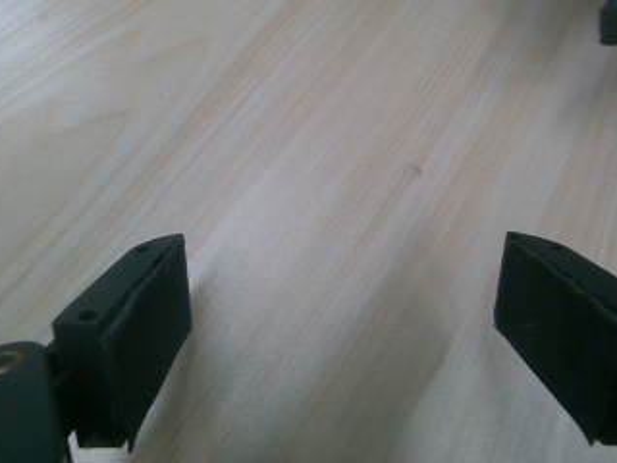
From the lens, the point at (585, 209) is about six inches away.
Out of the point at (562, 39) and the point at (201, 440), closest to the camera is the point at (201, 440).
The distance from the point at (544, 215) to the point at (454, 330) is two inches.
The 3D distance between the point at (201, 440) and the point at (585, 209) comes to five inches.
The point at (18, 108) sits five inches from the camera.
